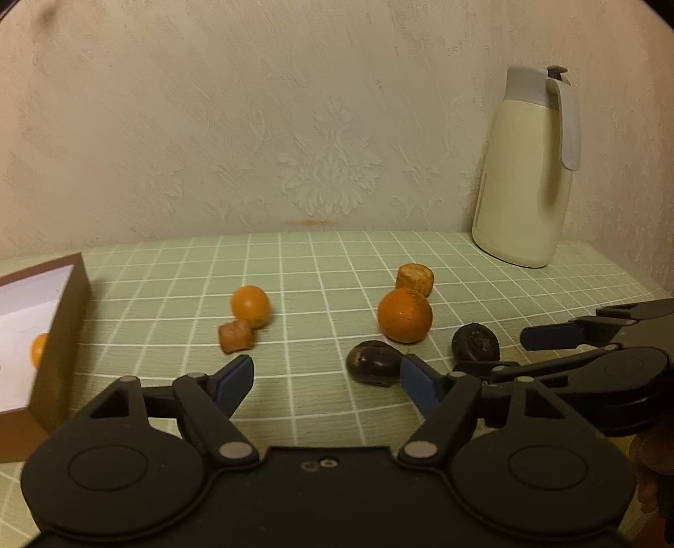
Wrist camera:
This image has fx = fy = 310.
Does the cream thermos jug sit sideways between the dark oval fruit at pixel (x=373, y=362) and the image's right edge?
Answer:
Yes.
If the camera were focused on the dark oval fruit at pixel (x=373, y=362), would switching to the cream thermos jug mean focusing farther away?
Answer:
Yes.
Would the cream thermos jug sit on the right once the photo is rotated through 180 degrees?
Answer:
No.
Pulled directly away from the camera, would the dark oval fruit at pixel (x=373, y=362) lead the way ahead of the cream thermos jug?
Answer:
No.
